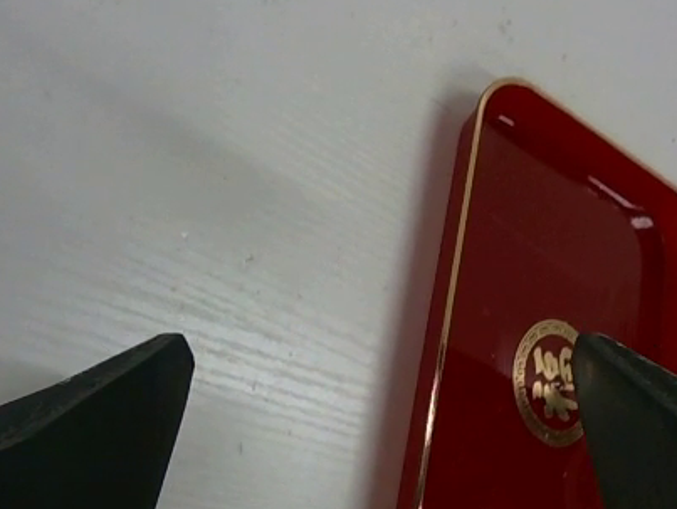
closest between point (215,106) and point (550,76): point (215,106)
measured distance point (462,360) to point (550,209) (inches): 3.7
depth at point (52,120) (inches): 7.9
